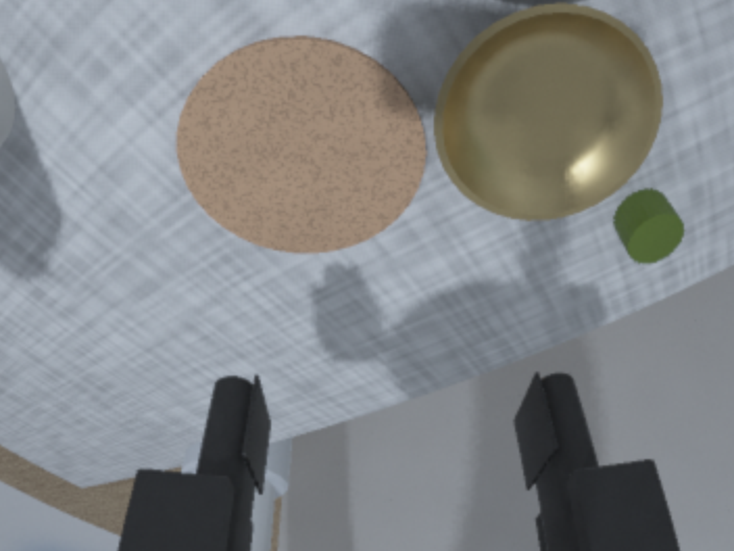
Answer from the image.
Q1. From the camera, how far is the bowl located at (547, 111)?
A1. 6.6 in

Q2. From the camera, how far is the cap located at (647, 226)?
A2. 7.4 in

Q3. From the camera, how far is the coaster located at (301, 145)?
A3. 7.0 in

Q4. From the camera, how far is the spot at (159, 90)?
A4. 6.4 in

